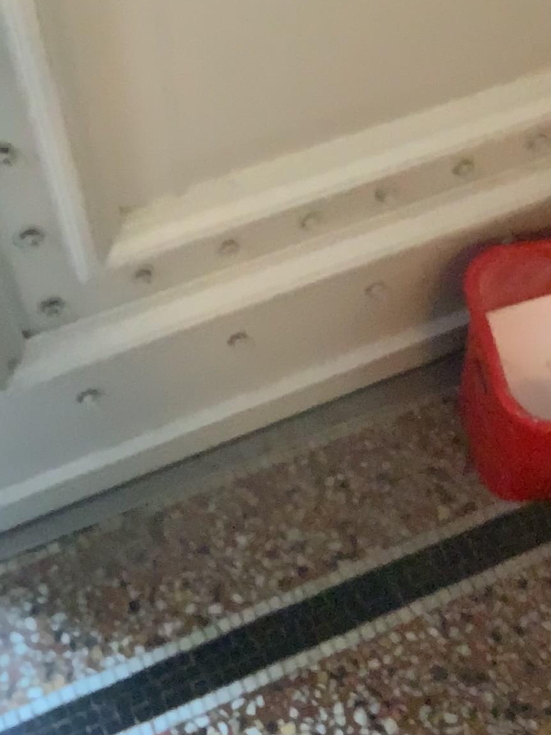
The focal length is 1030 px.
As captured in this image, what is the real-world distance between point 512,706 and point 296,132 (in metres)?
0.68

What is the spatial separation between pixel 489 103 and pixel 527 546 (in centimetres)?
55

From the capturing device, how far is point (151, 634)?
121 centimetres

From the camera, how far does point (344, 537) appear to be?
1.27m

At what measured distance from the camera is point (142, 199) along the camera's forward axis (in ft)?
3.04

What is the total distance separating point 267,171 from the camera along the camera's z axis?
96cm

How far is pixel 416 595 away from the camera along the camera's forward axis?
4.06 feet

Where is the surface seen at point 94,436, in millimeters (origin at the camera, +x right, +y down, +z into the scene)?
(-209, 78, 1207)

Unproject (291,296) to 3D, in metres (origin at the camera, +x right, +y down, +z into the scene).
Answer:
(0.02, -0.08, 1.14)

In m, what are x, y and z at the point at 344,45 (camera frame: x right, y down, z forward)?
(0.06, -0.27, 0.86)

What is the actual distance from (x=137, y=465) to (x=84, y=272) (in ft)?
1.28

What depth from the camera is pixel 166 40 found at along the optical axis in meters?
0.78

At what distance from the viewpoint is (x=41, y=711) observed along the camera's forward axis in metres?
1.18

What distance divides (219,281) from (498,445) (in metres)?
0.38

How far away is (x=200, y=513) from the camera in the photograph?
50.7 inches

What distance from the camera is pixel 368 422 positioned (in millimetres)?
1343
